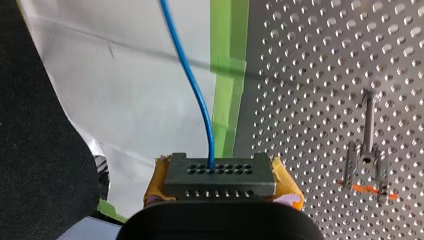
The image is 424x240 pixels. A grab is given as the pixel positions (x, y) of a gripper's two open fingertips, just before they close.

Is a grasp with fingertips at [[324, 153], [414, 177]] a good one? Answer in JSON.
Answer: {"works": true}

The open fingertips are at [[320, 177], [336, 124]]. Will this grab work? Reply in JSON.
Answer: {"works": false, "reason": "slips"}

